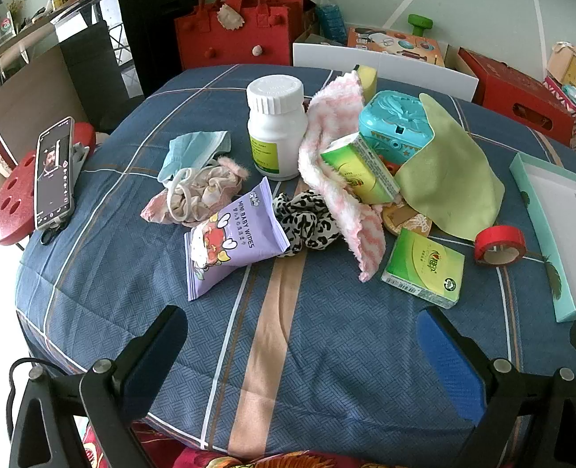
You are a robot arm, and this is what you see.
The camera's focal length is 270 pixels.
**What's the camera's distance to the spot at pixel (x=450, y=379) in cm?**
6.9cm.

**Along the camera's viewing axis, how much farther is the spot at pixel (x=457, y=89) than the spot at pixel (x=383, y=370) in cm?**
26.2cm.

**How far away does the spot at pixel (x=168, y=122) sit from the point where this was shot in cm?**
35.0cm.

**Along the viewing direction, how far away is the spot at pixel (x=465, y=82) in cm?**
41.2cm.

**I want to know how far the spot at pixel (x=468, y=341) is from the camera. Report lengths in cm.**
7.0cm.

